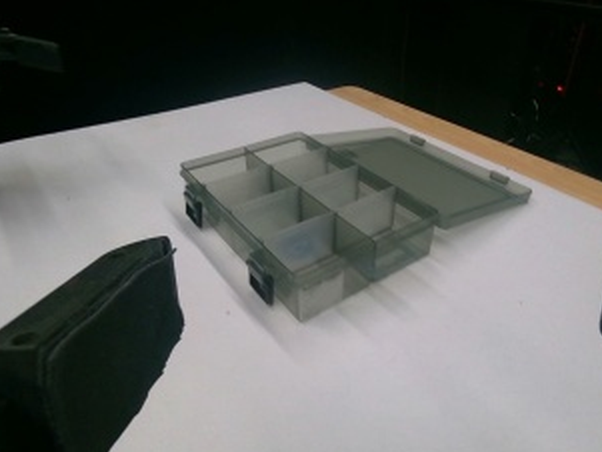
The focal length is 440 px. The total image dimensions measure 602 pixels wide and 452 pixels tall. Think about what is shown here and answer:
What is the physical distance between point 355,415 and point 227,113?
0.489 m

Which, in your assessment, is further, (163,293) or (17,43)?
(17,43)

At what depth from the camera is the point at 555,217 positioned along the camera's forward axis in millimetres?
381

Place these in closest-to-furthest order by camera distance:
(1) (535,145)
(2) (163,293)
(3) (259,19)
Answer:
(2) (163,293) < (3) (259,19) < (1) (535,145)

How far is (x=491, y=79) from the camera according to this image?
4.703 feet

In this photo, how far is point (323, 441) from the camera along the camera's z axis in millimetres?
226

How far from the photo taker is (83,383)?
0.064 m

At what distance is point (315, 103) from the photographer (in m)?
0.660

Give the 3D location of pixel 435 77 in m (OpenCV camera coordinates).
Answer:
(0.479, -0.533, 1.501)

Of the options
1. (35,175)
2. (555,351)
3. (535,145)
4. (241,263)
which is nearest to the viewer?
(555,351)

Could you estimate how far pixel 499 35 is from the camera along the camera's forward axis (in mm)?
1354

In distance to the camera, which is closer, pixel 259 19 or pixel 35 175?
pixel 35 175

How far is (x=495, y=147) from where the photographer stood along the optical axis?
1.768 feet

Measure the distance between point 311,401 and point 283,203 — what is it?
16.5cm

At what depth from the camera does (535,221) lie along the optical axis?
377mm

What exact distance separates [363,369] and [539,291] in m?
0.150

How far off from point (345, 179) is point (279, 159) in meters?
0.091

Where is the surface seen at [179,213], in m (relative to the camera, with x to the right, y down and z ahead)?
(-0.110, -0.012, 0.413)

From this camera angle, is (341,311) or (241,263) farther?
(241,263)

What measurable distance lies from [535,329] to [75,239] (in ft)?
1.200

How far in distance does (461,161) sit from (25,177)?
45.7 cm

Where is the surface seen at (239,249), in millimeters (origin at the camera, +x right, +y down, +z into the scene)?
(-47, 18, 346)

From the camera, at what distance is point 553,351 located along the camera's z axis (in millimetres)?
261
